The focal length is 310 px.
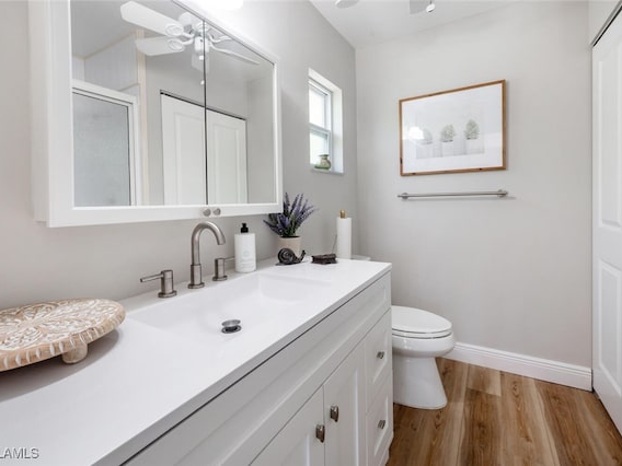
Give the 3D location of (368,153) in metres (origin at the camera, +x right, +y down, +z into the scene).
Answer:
(0.47, -0.65, 2.51)

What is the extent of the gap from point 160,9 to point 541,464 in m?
2.31

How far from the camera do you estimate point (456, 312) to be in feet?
7.29

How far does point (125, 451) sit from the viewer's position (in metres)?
0.38

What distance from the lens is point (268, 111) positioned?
4.80 feet

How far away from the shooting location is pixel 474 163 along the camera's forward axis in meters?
2.08

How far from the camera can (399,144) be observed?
7.77 feet

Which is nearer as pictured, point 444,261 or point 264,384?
point 264,384

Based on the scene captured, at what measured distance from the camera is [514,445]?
1.44 metres

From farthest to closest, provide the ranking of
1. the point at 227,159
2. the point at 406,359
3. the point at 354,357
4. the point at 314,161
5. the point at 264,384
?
the point at 314,161 > the point at 406,359 > the point at 227,159 > the point at 354,357 > the point at 264,384

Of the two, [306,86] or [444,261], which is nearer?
[306,86]

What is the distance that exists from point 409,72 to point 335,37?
1.97 ft

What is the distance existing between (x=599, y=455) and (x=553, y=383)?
61 centimetres

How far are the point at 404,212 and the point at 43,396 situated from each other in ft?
7.42

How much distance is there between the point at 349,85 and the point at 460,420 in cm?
236

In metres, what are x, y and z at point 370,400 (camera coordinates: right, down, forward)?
(0.23, 0.65, 1.18)

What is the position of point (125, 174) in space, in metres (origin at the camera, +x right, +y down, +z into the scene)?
(-0.53, -0.17, 0.88)

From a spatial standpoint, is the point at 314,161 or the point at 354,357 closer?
the point at 354,357

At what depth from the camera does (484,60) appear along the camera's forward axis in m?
2.04

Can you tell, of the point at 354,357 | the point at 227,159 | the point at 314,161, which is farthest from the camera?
the point at 314,161

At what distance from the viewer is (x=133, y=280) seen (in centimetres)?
97

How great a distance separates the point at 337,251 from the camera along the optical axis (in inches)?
82.2

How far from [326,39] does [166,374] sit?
2.27 metres
